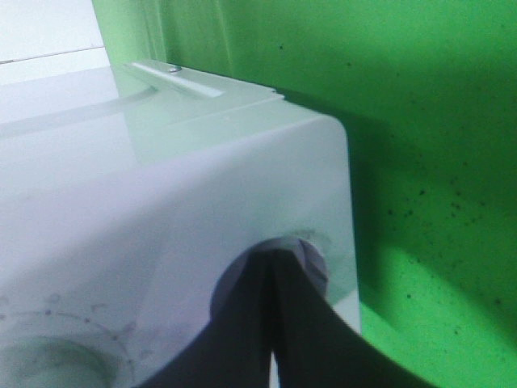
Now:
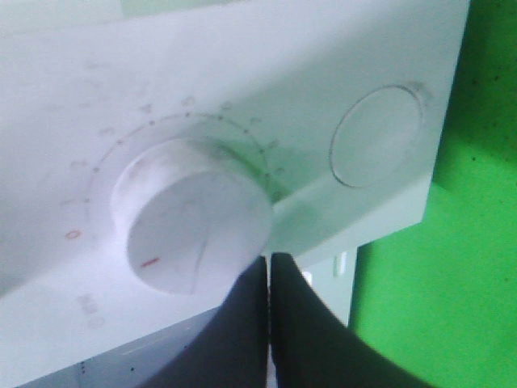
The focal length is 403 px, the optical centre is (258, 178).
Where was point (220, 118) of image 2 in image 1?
[36, 318]
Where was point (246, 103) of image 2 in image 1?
[69, 298]
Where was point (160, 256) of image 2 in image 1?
out of view
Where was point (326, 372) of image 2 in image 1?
on the gripper
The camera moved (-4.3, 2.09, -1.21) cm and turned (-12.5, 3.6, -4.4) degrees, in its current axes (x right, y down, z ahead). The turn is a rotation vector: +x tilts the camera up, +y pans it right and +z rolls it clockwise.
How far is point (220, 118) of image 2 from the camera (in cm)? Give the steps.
Same point in image 1: (36, 318)
Lens distortion: small
Without the rotation = (36, 318) rotated by (12.5, -3.6, 4.4) degrees = (6, 211)
Disparity in x = 6 − 220 = -214 px
Pixels from centre = 6 − 258 = -252 px
Depth = (focal length × move right − pixels from centre × move ahead) / disparity = (403 × (-4.3) − (-252) × (-1.21)) / (-214) = (-1732.9 − 304.92) / (-214) = -2037.82 / (-214) = 9.5 cm
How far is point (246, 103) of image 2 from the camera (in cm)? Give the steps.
Same point in image 1: (69, 298)
Lens distortion: small
Without the rotation = (69, 298) rotated by (12.5, -3.6, 4.4) degrees = (39, 194)
Disparity in x = 39 − 246 = -207 px
Pixels from centre = 39 − 258 = -219 px
Depth = (focal length × move right − pixels from centre × move ahead) / disparity = (403 × (-4.3) − (-219) × (-1.21)) / (-207) = (-1732.9 − 264.99) / (-207) = -1997.89 / (-207) = 9.7 cm
